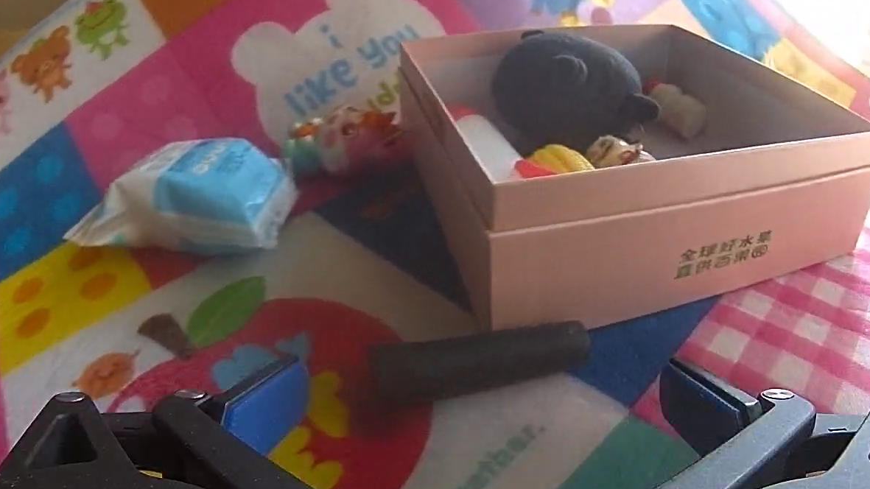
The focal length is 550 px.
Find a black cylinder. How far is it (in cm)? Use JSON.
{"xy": [482, 355], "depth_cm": 17.6}
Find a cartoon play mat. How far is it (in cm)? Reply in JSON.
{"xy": [113, 301], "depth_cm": 22.4}
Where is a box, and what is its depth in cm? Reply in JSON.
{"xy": [629, 247], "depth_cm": 18.7}
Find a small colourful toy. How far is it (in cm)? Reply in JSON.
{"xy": [341, 137], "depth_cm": 29.8}
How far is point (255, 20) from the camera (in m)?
0.354
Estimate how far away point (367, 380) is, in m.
0.188
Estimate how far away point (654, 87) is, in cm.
35.1
